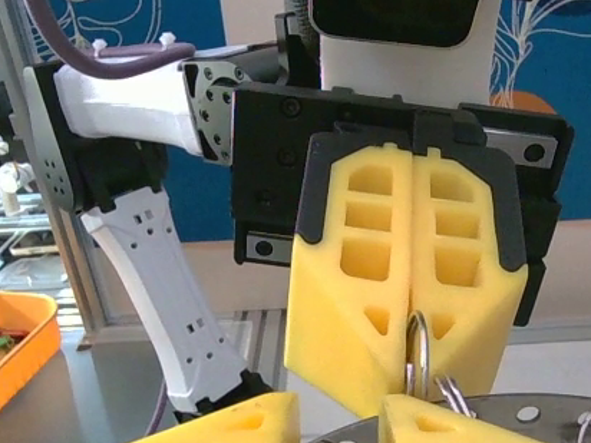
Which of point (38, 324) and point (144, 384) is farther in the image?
point (38, 324)

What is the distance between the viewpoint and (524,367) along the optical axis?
0.703m

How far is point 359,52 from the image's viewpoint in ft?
0.511

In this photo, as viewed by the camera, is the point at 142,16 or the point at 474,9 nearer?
the point at 474,9

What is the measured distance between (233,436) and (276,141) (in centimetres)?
10.1

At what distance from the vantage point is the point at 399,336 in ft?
0.339

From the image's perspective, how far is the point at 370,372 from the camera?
0.104 meters

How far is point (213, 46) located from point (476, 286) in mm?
635

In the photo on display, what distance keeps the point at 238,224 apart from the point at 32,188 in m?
1.186

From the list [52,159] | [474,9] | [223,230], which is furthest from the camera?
[223,230]

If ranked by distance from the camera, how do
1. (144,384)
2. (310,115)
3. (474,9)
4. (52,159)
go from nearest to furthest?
(474,9)
(310,115)
(52,159)
(144,384)

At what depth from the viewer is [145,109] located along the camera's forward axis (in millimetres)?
361

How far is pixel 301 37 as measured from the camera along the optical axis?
249 millimetres

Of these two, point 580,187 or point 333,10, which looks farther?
point 580,187

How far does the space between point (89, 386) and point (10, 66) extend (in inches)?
16.22

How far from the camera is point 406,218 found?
0.122 metres

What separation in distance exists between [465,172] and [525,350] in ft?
2.235

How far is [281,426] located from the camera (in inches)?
3.11

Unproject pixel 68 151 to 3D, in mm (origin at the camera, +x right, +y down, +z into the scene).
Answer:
(-175, -54, 446)

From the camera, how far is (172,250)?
49.9cm

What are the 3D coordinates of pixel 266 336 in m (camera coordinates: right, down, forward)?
(-0.041, 0.163, 0.809)

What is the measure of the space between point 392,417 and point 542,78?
0.701 meters

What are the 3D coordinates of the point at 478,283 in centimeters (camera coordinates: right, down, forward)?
(3.8, 1.3, 11.5)
